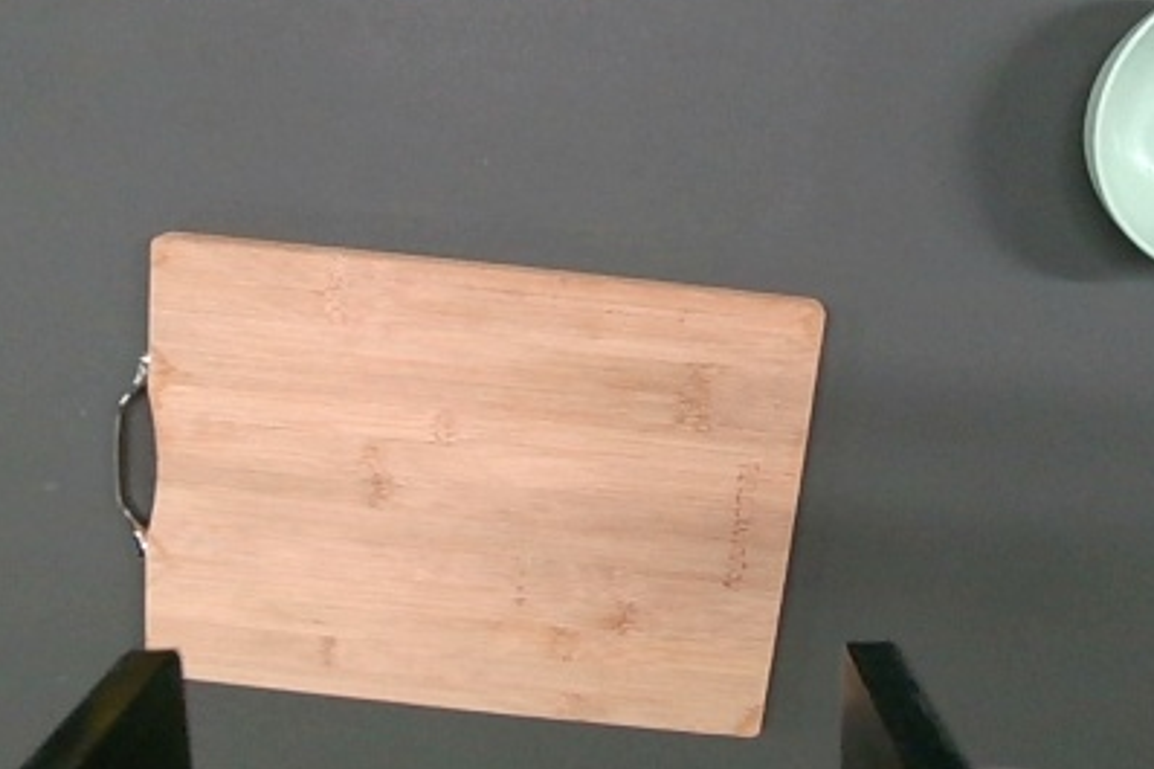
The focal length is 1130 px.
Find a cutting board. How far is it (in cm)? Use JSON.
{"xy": [479, 486], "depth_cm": 57.0}
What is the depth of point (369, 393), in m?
0.562
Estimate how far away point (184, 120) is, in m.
0.546
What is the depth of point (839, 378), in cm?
56.8
